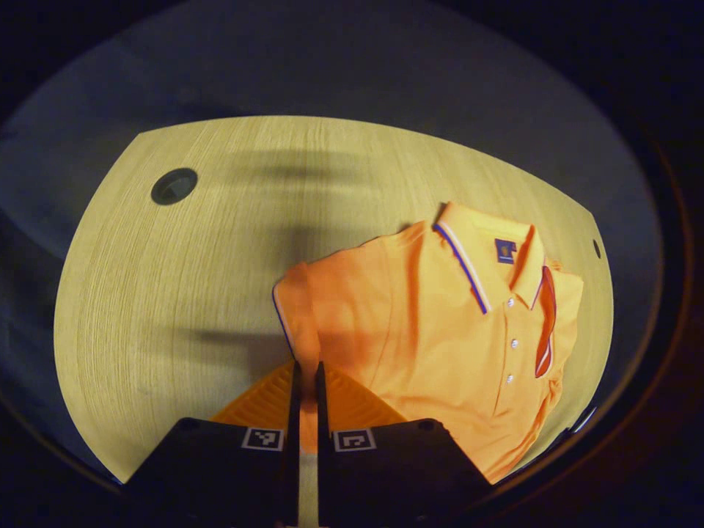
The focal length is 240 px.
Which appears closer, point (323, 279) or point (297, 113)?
point (323, 279)

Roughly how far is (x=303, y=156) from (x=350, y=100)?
4.86 inches

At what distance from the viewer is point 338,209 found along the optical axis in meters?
0.211

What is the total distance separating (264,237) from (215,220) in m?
0.052

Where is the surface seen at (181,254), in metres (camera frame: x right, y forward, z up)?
(-0.145, 0.163, 0.010)

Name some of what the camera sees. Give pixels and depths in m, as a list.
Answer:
- desk (190, 293): 0.153 m

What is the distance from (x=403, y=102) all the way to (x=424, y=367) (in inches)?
13.41

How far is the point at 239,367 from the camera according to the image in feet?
0.470

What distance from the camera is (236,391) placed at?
13.6 cm

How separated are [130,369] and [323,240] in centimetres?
22.1

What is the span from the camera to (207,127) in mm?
225

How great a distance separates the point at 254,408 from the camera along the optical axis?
0.256ft

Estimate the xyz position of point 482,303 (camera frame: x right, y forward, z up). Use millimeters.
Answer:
(128, 198, -40)

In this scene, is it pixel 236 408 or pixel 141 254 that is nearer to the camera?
pixel 236 408

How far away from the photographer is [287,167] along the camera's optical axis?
0.719 ft

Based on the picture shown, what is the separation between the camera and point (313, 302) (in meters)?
0.165

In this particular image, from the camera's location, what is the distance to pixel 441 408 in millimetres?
154

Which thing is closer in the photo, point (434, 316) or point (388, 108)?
point (434, 316)
